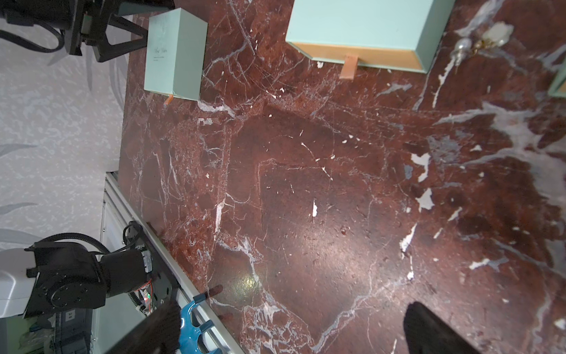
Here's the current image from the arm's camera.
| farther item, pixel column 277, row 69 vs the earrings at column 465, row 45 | pixel column 277, row 69 |
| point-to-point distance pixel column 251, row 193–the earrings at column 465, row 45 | 20.2 centimeters |
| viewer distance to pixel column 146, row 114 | 43.5 centimeters |
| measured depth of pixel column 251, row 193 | 24.9 centimeters |
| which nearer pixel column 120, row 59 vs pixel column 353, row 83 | pixel column 353, row 83 |
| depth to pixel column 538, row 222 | 11.1 centimeters |
